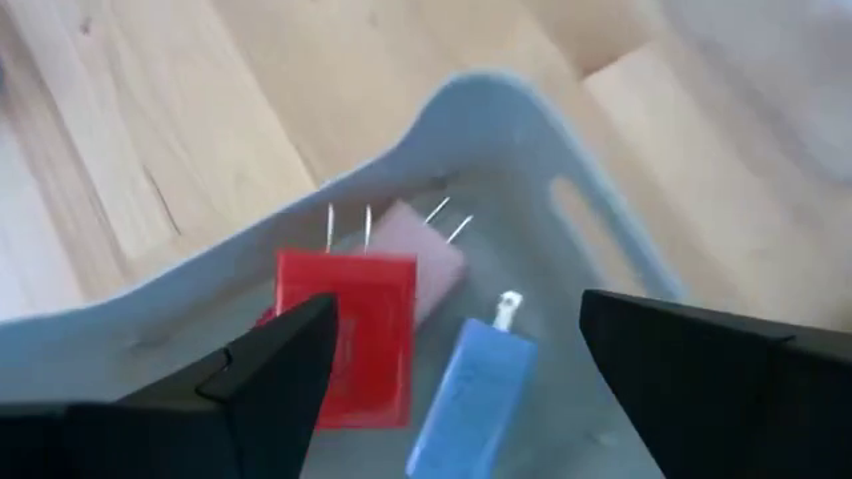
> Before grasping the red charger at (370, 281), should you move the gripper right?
No.
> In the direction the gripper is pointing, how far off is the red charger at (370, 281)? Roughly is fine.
Estimated 1 in.
